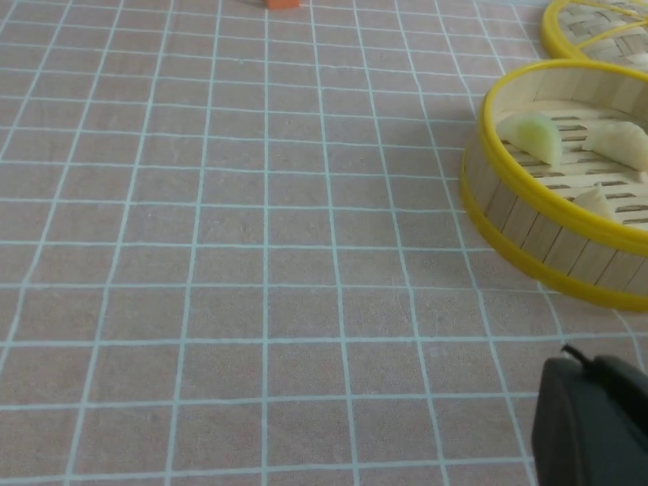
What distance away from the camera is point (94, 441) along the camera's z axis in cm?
32.0

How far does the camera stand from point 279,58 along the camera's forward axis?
596 mm

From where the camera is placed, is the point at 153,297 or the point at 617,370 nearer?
the point at 617,370

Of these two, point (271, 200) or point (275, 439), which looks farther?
point (271, 200)

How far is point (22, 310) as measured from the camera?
1.217 ft

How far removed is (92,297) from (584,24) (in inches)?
22.56

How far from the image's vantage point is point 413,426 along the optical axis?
342 millimetres

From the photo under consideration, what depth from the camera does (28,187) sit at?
1.452ft

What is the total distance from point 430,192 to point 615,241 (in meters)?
0.147

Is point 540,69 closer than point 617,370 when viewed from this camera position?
No

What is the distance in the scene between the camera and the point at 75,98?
52.1 centimetres

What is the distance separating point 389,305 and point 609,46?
417 millimetres

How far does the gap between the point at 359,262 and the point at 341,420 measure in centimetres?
12.1

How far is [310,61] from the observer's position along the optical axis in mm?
596

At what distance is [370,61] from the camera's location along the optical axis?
0.608 metres

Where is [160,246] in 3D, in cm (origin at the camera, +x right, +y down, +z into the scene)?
(-11.0, 0.2, 41.6)

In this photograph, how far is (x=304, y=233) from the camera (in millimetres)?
438

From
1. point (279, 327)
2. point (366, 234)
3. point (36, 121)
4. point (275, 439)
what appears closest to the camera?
point (275, 439)

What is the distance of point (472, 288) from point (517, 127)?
15.1 centimetres

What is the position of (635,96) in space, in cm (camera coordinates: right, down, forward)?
(27.1, -12.7, 52.5)

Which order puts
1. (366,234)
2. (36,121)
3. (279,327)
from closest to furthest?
(279,327), (366,234), (36,121)

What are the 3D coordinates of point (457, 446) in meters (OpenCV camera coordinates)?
(0.074, 0.113, 0.336)

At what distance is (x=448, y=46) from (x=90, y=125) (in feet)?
1.211
